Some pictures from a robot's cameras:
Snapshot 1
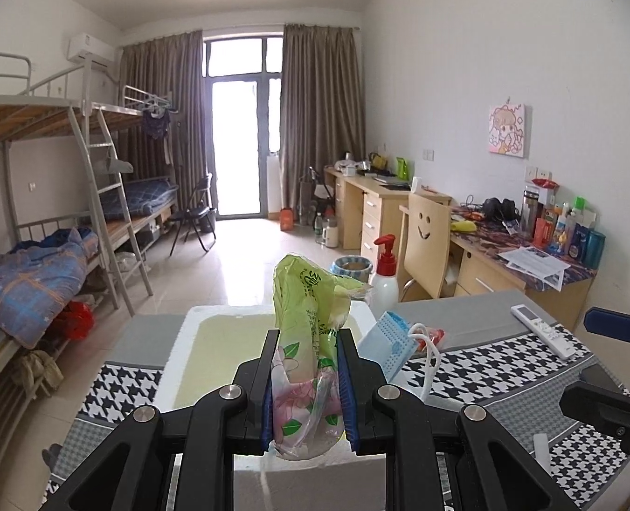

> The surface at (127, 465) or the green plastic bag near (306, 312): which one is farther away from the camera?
green plastic bag near (306, 312)
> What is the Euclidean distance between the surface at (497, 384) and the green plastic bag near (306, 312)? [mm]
424
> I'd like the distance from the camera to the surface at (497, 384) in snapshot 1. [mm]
351
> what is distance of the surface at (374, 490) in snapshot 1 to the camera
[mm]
153
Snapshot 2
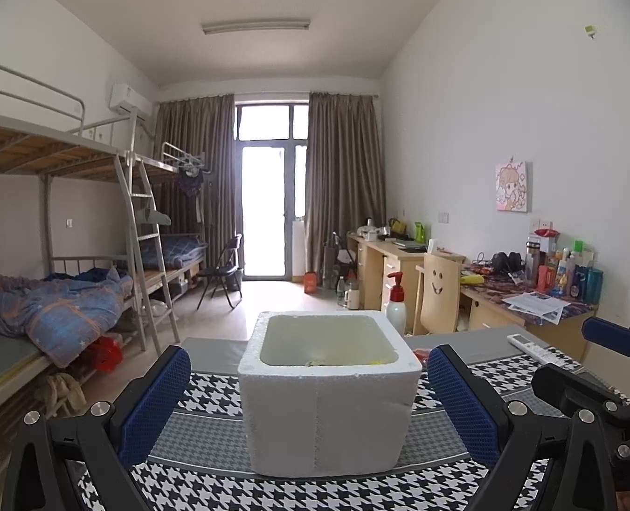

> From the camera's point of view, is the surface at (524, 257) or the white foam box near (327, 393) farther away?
surface at (524, 257)
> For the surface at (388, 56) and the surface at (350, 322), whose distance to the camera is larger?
surface at (388, 56)
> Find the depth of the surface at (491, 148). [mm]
1606
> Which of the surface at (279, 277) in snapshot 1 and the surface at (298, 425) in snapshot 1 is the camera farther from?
surface at (279, 277) in snapshot 1
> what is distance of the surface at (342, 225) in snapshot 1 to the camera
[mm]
2826
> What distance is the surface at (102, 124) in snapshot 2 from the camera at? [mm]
1591
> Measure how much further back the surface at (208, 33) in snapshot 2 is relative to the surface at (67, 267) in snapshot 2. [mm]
456
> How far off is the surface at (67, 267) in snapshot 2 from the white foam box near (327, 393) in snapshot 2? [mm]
2736
